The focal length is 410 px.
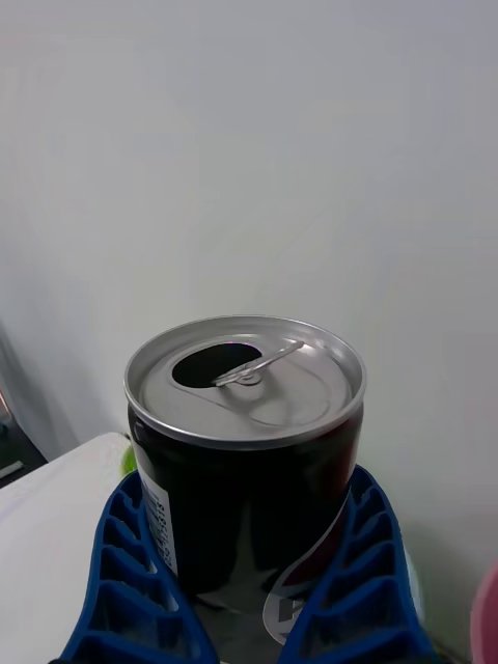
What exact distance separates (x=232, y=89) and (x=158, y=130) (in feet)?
0.381

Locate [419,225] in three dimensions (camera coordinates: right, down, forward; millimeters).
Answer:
(106, -66, 246)

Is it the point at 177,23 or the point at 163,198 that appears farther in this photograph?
the point at 163,198

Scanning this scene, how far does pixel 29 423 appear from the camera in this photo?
2.063m

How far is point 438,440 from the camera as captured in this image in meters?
0.298

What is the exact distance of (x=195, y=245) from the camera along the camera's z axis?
42.9 cm

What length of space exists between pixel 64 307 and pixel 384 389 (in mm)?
749

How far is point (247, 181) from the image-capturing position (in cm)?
33.7

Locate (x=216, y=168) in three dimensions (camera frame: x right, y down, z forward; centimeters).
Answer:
(-2.5, -14.7, 35.9)

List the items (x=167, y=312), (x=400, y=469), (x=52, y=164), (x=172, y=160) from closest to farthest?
(x=400, y=469) < (x=172, y=160) < (x=167, y=312) < (x=52, y=164)

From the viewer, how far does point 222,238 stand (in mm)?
392

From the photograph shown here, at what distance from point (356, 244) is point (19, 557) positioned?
2.249 ft

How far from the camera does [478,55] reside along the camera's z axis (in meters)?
0.193

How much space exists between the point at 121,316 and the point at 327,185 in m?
0.462

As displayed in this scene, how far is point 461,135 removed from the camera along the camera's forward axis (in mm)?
211

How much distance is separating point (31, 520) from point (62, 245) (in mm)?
491

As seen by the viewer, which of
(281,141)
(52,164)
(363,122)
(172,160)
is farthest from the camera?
(52,164)

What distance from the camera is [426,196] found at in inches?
9.29

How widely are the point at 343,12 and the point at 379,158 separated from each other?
8.2 centimetres

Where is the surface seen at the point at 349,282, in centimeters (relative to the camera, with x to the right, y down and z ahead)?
(7.7, -3.9, 30.2)

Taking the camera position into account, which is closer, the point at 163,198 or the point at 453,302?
the point at 453,302

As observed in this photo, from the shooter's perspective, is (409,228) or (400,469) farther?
(400,469)

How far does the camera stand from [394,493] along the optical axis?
356 millimetres
